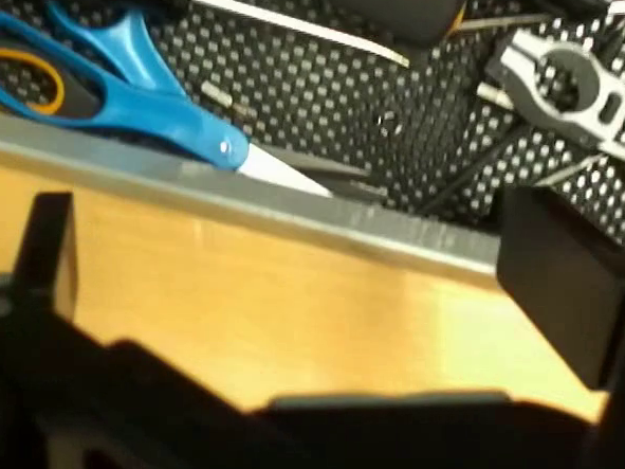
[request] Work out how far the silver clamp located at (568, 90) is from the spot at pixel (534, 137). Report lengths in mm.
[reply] 22 millimetres
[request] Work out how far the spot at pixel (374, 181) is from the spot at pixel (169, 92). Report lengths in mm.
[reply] 94 millimetres
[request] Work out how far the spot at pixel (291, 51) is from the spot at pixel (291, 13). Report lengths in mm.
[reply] 15 millimetres
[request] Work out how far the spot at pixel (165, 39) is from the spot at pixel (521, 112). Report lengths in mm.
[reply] 147 millimetres
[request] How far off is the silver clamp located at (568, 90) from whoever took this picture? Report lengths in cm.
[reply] 33 centimetres
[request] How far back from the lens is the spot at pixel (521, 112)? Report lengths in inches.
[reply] 13 inches
